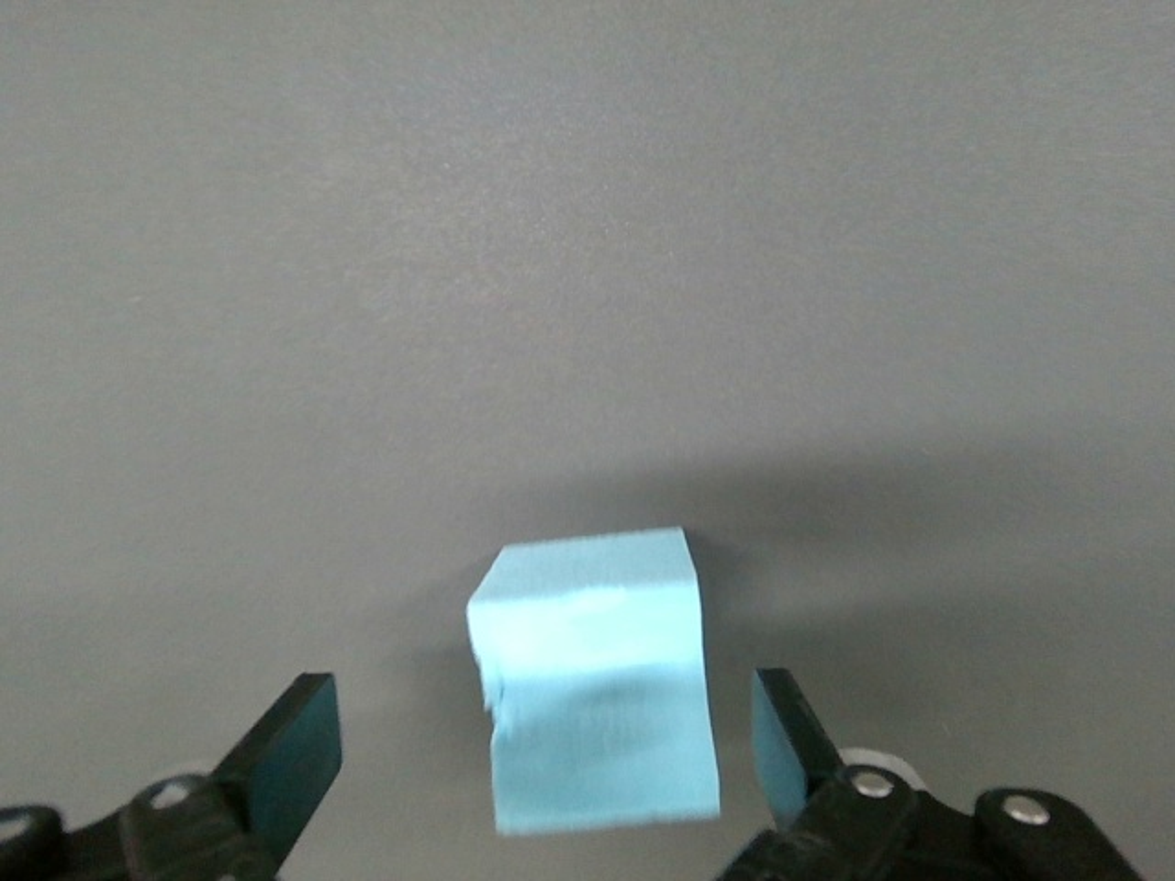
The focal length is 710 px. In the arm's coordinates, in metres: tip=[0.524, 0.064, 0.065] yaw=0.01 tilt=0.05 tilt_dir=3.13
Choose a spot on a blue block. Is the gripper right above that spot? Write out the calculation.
Blue block: pixel (584, 624)
Going straight down, the gripper lands at: (550, 709)
Gap right in the image ≈ 0.008 m
Gap up in the image ≈ 0.020 m
Image right, in the arm's axes = (cos(yaw), sin(yaw)) = (cos(0.01), sin(0.01)) = (1.000, 0.010)
Image up, in the arm's axes = (-sin(yaw), cos(yaw)) = (-0.010, 1.000)
Move = gap right × image right + gap up × image up = 0.008 × (1.000, 0.010) + 0.020 × (-0.010, 1.000) = (0.008, 0.020) m
New position = tip + move = (0.524, 0.064) + (0.008, 0.020) = (0.532, 0.084) m
Length of the move = √(0.008² + 0.020²) = 0.022 m
Lined up (within 0.02 m)? 0.022 ≥ 0.02, so no
